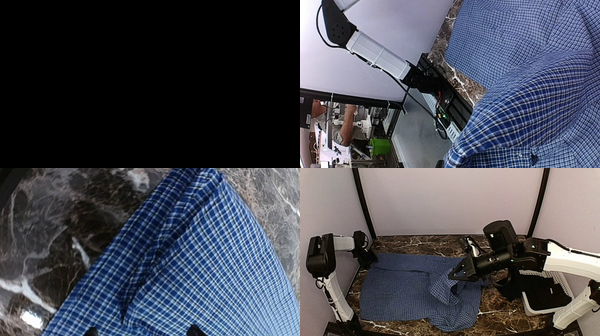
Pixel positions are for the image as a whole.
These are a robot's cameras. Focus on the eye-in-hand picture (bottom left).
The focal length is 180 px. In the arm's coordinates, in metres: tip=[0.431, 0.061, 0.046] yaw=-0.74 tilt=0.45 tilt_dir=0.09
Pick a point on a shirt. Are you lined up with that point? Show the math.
Shirt: pixel (186, 258)
Spot straight below the gripper: (134, 320)
Gap right in the picture ~ 0.032 m
Gap up in the picture ~ 0.040 m
Picture right, in the arm's axes = (cos(yaw), sin(yaw)) = (cos(-0.74), sin(-0.74)) = (0.738, -0.674)
Picture up, in the arm's axes = (-sin(yaw), cos(yaw)) = (0.674, 0.738)
Move = gap right * picture right + gap up * picture up = 0.032 * (0.738, -0.674) + 0.040 * (0.674, 0.738) = (0.051, 0.008) m
New position = tip + move = (0.431, 0.061) + (0.051, 0.008) = (0.482, 0.069) m
Length of the move = sqrt(0.051**2 + 0.008**2) = 0.052 m
Lined up (within 0.02 m)? 0.052 >= 0.02, so no
